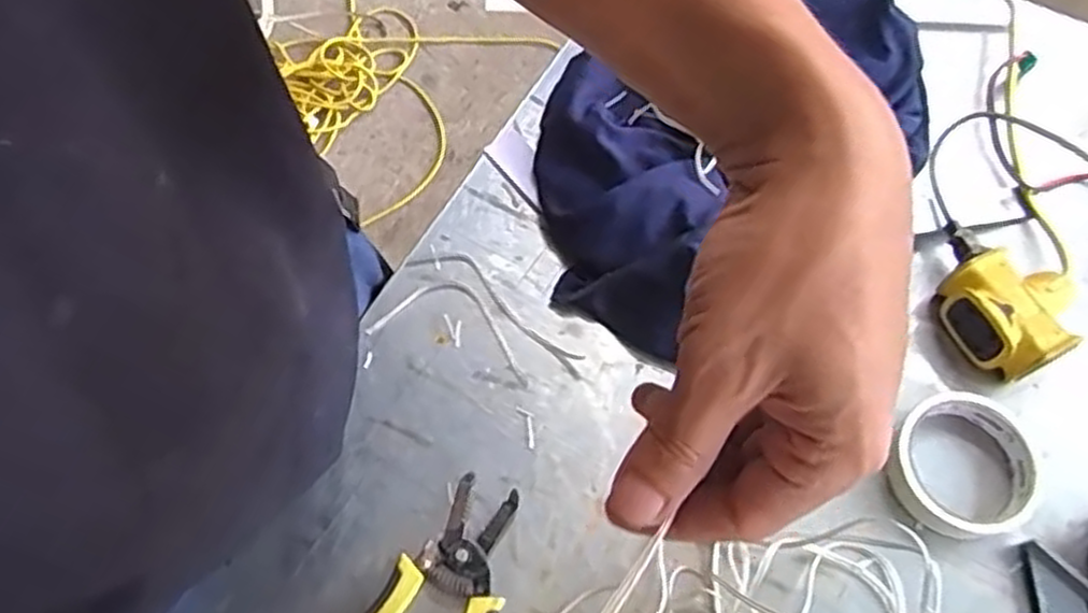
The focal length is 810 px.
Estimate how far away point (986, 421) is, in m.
0.513
